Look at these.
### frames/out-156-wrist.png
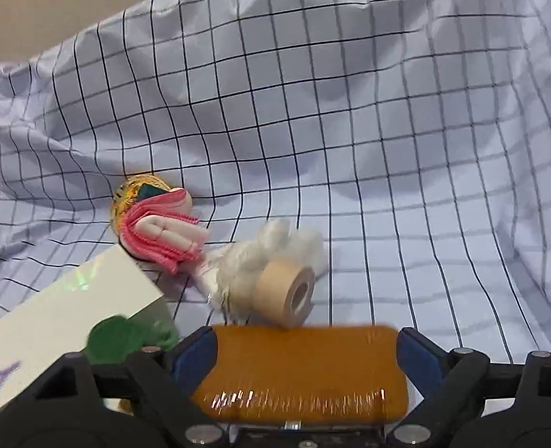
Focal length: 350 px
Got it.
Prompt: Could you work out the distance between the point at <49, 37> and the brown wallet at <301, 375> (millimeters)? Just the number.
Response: 511

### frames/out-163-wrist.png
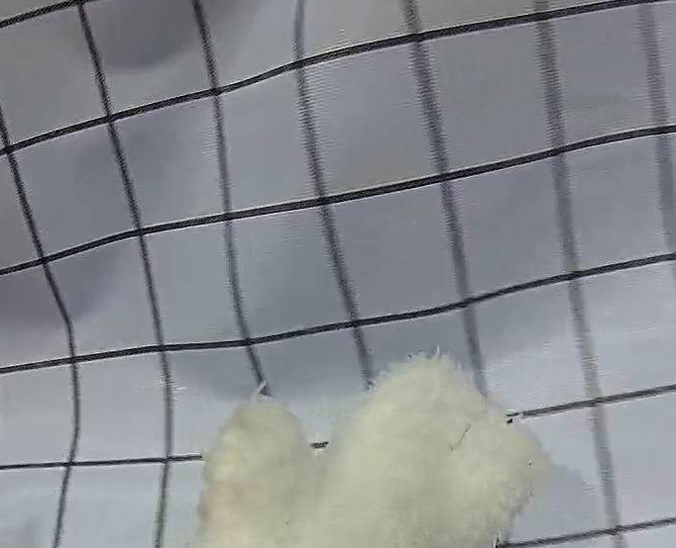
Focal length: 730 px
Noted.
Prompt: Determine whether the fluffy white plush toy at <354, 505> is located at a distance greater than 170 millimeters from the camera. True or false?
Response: False.

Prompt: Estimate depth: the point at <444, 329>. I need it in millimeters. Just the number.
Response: 212

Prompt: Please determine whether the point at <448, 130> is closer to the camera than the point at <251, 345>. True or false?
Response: True.

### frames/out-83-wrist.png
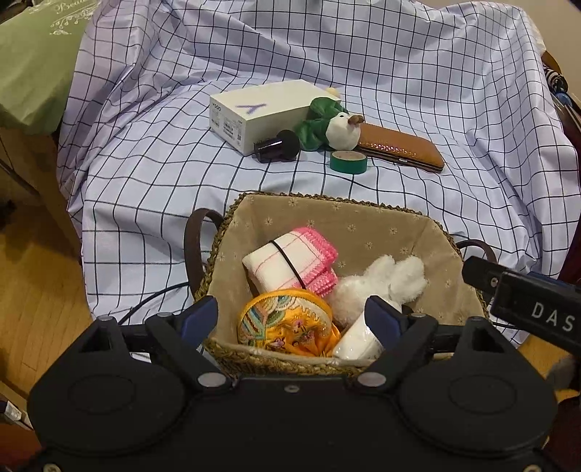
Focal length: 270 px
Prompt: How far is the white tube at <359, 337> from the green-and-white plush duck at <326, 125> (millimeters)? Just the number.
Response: 266

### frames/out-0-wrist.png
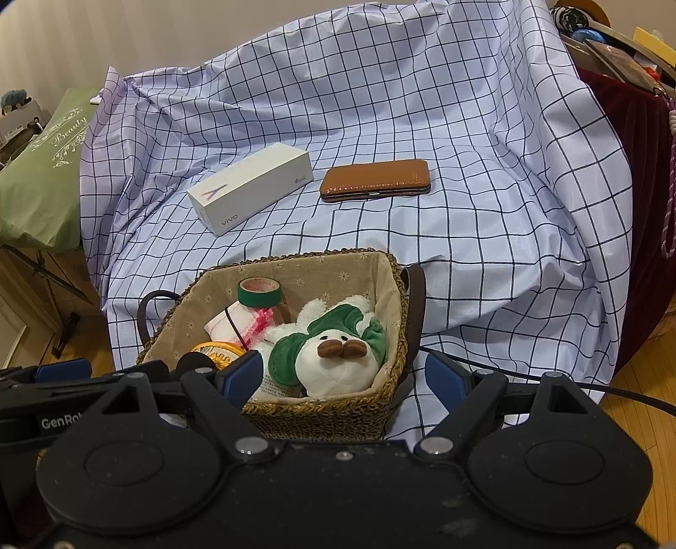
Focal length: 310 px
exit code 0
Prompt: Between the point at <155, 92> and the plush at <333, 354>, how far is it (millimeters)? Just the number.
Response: 745

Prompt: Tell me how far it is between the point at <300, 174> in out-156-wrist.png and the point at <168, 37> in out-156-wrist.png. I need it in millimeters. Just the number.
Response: 221

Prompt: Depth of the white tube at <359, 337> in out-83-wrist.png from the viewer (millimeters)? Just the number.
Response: 192

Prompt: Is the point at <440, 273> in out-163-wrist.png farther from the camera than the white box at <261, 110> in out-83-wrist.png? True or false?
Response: False.

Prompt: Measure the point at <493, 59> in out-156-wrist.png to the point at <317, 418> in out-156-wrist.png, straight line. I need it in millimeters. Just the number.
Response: 376

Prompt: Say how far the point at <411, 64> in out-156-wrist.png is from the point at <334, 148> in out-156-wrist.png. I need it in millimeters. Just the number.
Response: 126

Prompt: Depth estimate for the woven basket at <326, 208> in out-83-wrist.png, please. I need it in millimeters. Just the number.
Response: 289

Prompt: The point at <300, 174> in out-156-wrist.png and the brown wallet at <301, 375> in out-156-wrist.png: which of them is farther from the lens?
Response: point at <300, 174> in out-156-wrist.png

